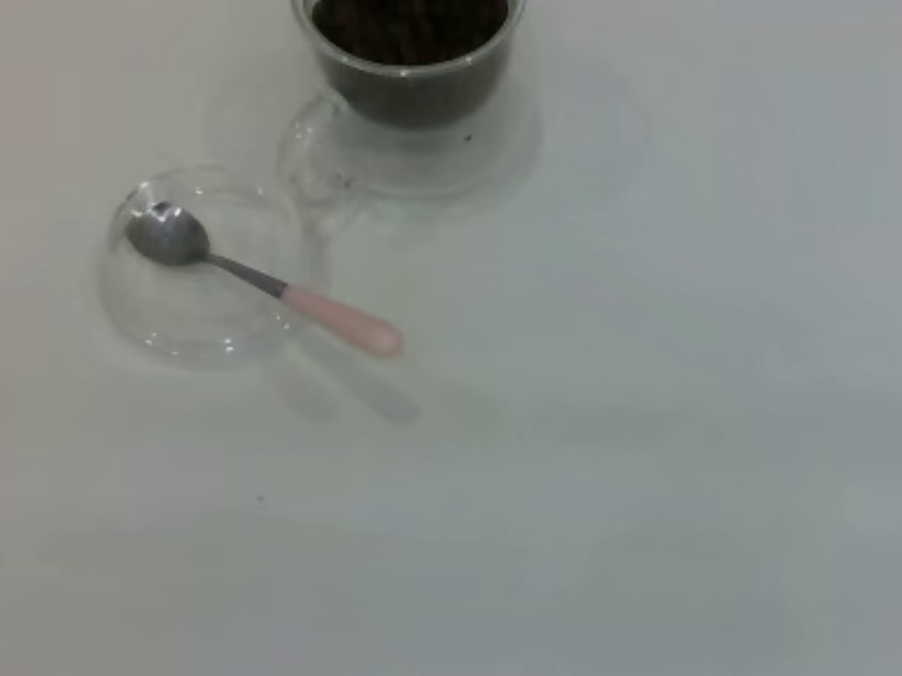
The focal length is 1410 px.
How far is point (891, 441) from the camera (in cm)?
52.8
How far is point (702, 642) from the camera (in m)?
0.49
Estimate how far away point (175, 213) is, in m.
0.56
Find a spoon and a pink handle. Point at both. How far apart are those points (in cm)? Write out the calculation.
Spoon: pixel (166, 234), depth ≈ 55.4 cm
Pink handle: pixel (364, 329), depth ≈ 54.0 cm
Difference in the image plane ≈ 8.7 cm
Depth difference = 55.4 − 54.0 = 1.4 cm
Total distance = √(difference in the image plane² + depth difference²) = √(8.7² + 1.4²) = 8.8 cm
